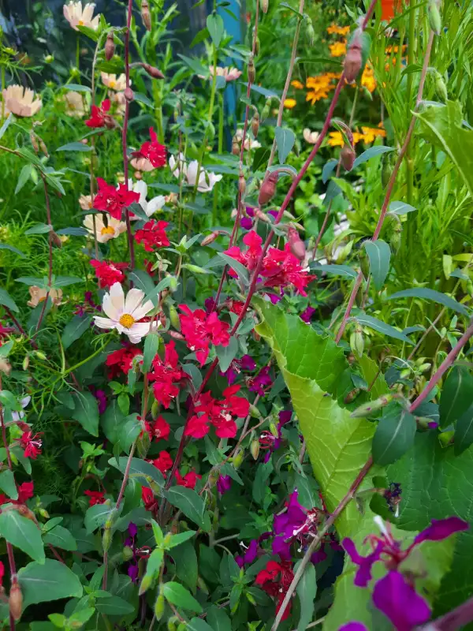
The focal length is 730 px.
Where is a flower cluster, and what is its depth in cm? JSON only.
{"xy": [217, 414], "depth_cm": 41.7}
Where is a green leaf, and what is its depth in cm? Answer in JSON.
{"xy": [430, 297], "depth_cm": 37.4}
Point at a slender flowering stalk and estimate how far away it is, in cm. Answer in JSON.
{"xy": [389, 184], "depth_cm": 42.7}
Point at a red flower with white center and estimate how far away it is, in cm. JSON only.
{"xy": [166, 375], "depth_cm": 40.8}
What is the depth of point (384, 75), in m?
0.63
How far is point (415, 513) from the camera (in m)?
0.41
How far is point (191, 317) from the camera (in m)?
0.41
